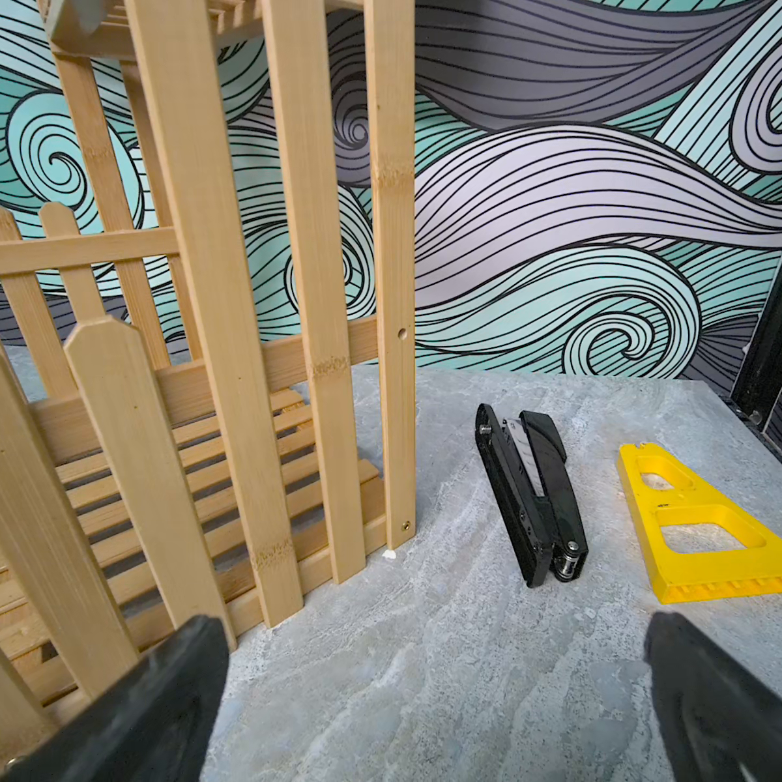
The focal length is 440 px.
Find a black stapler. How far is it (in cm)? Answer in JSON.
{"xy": [522, 446], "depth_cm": 33.3}
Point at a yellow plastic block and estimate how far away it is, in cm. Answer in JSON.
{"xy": [765, 568], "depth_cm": 25.3}
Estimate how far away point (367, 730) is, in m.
0.194
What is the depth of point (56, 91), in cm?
43.8
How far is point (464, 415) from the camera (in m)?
0.401
